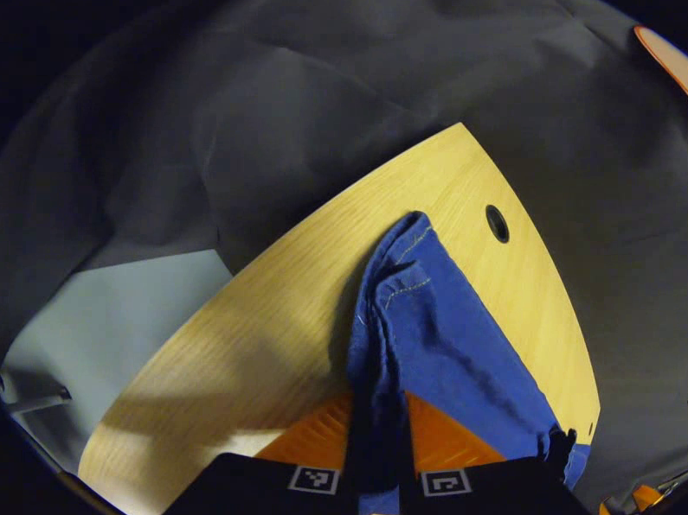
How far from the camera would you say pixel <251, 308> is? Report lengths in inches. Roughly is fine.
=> 5
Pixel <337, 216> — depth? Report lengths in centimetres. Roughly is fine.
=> 18
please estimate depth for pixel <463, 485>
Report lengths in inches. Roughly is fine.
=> 2
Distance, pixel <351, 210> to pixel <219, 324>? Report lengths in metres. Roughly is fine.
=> 0.12
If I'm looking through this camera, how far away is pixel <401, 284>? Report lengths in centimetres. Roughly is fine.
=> 17
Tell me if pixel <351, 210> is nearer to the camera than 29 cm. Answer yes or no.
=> yes
